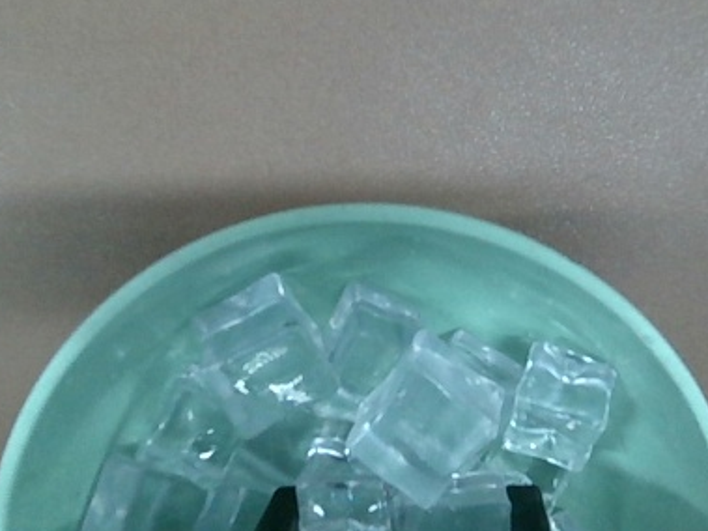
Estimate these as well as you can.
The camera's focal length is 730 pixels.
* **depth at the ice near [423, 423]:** 15 centimetres.
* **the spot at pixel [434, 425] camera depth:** 15 centimetres.
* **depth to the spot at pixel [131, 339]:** 15 centimetres.
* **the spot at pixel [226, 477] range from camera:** 16 centimetres.
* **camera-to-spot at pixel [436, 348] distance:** 15 centimetres.
